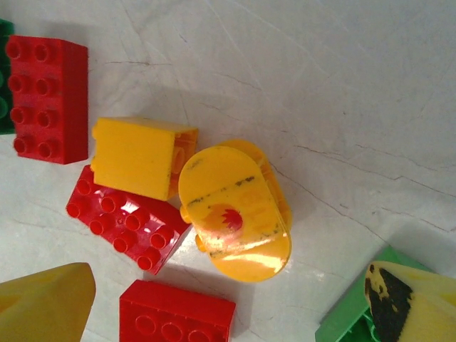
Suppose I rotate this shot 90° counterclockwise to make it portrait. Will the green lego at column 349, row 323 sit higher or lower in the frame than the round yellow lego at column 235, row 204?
Higher
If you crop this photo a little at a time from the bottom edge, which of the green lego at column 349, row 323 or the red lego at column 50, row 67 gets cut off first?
The green lego
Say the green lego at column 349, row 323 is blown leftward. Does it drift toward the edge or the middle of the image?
The middle
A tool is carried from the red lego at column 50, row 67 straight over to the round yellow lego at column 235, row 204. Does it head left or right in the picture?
Right
